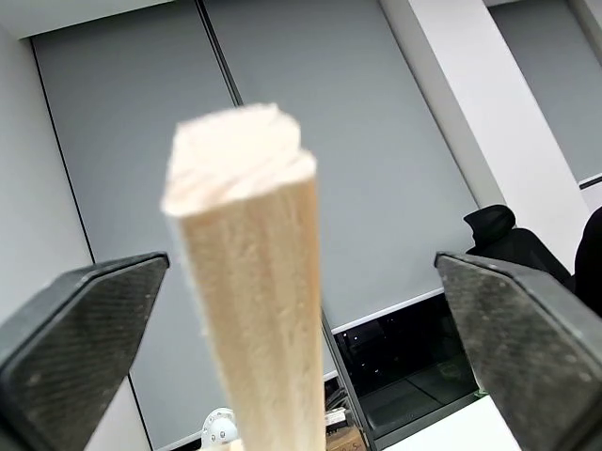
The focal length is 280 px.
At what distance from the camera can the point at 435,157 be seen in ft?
5.375

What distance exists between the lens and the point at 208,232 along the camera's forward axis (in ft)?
0.261

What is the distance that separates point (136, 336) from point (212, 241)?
0.105 ft

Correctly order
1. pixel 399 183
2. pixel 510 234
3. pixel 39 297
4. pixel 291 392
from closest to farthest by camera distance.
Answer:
pixel 39 297
pixel 291 392
pixel 510 234
pixel 399 183

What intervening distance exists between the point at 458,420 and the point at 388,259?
1018mm

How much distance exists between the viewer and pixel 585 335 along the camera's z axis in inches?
1.90

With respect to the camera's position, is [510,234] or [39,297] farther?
[510,234]

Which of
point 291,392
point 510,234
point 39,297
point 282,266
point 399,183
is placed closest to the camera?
point 39,297

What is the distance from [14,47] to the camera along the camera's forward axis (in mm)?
1234

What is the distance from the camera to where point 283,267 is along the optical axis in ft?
0.288

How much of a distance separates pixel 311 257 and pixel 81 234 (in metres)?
1.634

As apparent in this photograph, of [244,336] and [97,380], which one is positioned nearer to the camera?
[97,380]

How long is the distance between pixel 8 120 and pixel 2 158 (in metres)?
0.204

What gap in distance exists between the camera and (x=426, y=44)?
1582 millimetres

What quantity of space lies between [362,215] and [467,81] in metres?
0.933

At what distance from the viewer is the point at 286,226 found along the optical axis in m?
0.083

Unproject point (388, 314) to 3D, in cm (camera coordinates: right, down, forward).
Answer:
(47.3, 38.7, 153.0)

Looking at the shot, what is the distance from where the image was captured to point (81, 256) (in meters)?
1.289

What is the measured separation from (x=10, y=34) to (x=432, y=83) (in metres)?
2.117

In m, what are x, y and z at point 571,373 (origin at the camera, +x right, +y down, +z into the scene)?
(0.047, 0.023, 0.049)

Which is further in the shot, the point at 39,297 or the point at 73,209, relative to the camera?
the point at 73,209

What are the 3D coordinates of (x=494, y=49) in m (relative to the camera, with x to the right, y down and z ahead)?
(1.096, -1.095, 1.607)

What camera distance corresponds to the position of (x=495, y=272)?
2.62 inches
